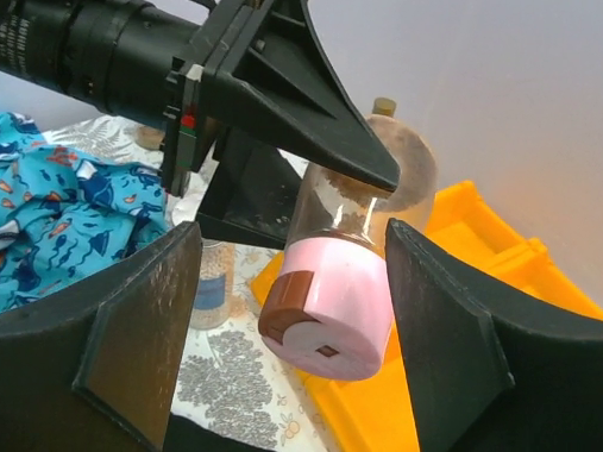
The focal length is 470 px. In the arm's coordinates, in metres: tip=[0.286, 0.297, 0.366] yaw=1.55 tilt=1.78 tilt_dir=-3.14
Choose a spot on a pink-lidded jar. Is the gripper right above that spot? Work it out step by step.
Pink-lidded jar: pixel (326, 320)
Where the gripper would land: (284, 282)
Gap right in the picture ≈ 0.014 m
Gap up in the picture ≈ -0.015 m
Picture right, in the arm's axes = (cos(yaw), sin(yaw)) = (cos(1.55), sin(1.55)) = (0.021, 1.000)
Picture up, in the arm's axes = (-sin(yaw), cos(yaw)) = (-1.000, 0.021)
Move = gap right × picture right + gap up × picture up = 0.014 × (0.021, 1.000) + (-0.015) × (-1.000, 0.021) = (0.015, 0.014) m
Target = tip + move = (0.286, 0.297) + (0.015, 0.014) = (0.301, 0.311) m
Distance to move = √(0.015² + 0.014²) = 0.021 m
Lined up (within 0.02 m)? 0.021 ≥ 0.02, so no
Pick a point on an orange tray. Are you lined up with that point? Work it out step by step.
Orange tray: pixel (369, 413)
Where the gripper would land: (284, 282)
Gap right in the picture ≈ 0.113 m
Gap up in the picture ≈ 0.102 m, after correcting for the viewing angle (in raw pixels, the point is below the landing spot)
Picture right, in the arm's axes = (cos(yaw), sin(yaw)) = (cos(1.55), sin(1.55)) = (0.021, 1.000)
Picture up, in the arm's axes = (-sin(yaw), cos(yaw)) = (-1.000, 0.021)
Move = gap right × picture right + gap up × picture up = 0.113 × (0.021, 1.000) + 0.102 × (-1.000, 0.021) = (-0.100, 0.115) m
Target = tip + move = (0.286, 0.297) + (-0.100, 0.115) = (0.186, 0.412) m
Distance to move = √((-0.100)² + 0.115²) = 0.152 m
Lined up (within 0.02 m)? 0.152 ≥ 0.02, so no
